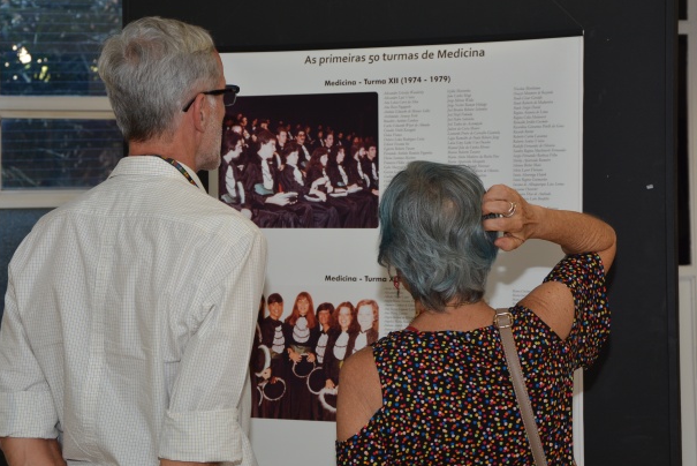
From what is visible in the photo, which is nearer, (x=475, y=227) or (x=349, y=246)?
(x=475, y=227)

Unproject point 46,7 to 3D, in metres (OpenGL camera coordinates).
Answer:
(-1.26, 0.94, -3.64)

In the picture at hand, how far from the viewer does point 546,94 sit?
2435 millimetres

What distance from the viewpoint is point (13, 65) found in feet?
11.8

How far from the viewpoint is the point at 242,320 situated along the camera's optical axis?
1.48 metres

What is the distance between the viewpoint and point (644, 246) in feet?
8.17

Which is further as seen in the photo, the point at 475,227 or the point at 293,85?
the point at 293,85

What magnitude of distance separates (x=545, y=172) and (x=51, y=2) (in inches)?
90.4

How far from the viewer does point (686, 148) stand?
13.6ft

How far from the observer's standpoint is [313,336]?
262 cm

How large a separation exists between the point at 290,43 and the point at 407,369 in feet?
4.70

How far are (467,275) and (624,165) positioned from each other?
115 cm

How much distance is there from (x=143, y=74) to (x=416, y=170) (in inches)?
20.4

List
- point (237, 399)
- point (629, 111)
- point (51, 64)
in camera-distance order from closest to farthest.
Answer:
point (237, 399)
point (629, 111)
point (51, 64)

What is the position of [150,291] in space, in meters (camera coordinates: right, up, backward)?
(-0.34, -0.10, -1.49)

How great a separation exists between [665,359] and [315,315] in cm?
99

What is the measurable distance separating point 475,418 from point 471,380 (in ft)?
0.20

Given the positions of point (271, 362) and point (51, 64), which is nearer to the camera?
point (271, 362)

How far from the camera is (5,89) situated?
141 inches

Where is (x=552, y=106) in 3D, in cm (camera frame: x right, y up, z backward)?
(55, 34, -243)

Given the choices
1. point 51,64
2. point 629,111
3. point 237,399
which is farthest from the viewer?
point 51,64

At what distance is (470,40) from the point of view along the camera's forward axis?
8.14ft

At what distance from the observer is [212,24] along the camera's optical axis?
267 centimetres
